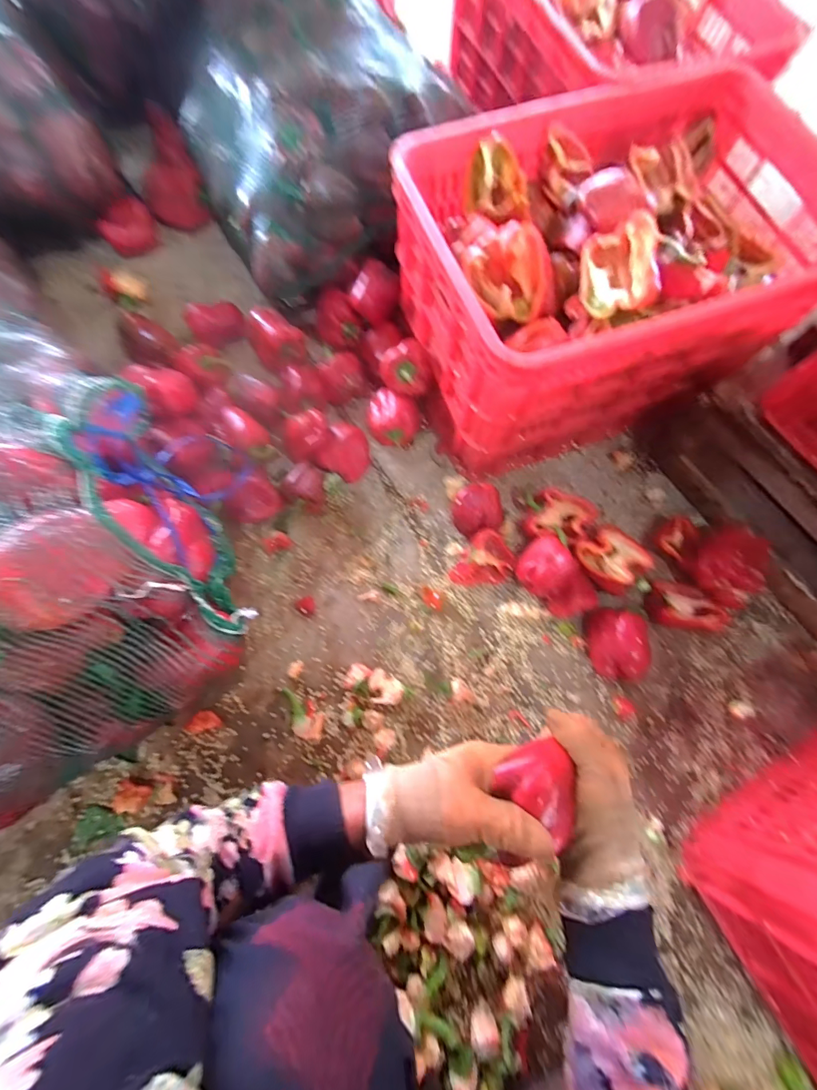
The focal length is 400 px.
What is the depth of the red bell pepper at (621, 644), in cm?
57.6
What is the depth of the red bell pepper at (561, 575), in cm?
58.5
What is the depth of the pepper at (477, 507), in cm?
61.5
